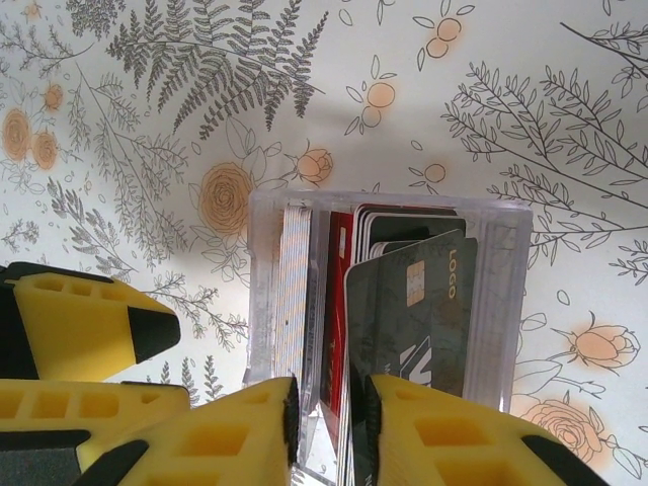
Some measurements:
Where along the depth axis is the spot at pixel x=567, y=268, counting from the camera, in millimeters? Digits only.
149
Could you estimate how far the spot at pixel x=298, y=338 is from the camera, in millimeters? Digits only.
136
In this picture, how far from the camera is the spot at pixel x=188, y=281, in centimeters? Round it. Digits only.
23
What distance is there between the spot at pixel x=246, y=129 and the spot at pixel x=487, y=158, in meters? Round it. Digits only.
0.12
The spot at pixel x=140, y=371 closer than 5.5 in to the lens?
No.
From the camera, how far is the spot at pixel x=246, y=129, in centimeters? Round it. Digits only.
21
